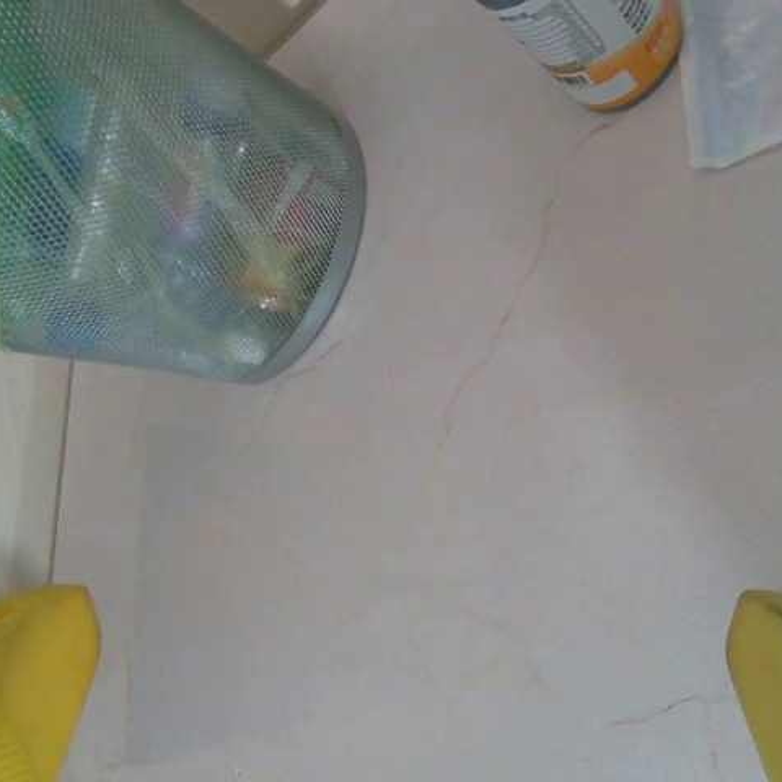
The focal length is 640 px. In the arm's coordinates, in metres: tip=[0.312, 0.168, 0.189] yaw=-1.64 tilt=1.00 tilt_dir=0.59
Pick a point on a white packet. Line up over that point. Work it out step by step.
White packet: pixel (763, 82)
Where the gripper would land: (764, 588)
Error right in the image ≈ 0.025 m
Error up in the image ≈ 0.187 m
Image right, in the arm's axes = (cos(yaw), sin(yaw)) = (cos(-1.64), sin(-1.64)) = (-0.069, -0.998)
Image up, in the arm's axes = (-sin(yaw), cos(yaw)) = (0.998, -0.069)
Move = error right × image right + error up × image up = 0.025 × (-0.069, -0.998) + 0.187 × (0.998, -0.069) = (0.185, -0.038) m
New position = tip + move = (0.312, 0.168) + (0.185, -0.038) = (0.497, 0.130) m
Distance to move = √(0.185² + (-0.038)²) = 0.189 m
Lined up before the move (within 0.02 m)? 0.189 ≥ 0.02, so no
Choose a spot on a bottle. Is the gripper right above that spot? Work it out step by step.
Bottle: pixel (608, 49)
Where the gripper would land: (764, 588)
Error right in the image ≈ -0.019 m
Error up in the image ≈ 0.204 m
Image right, in the arm's axes = (cos(yaw), sin(yaw)) = (cos(-1.64), sin(-1.64)) = (-0.069, -0.998)
Image up, in the arm's axes = (-sin(yaw), cos(yaw)) = (0.998, -0.069)
Move = error right × image right + error up × image up = -0.019 × (-0.069, -0.998) + 0.204 × (0.998, -0.069) = (0.205, 0.005) m
New position = tip + move = (0.312, 0.168) + (0.205, 0.005) = (0.517, 0.173) m
Distance to move = √(0.205² + 0.005²) = 0.205 m
Lined up (within 0.02 m)? 0.205 ≥ 0.02, so no
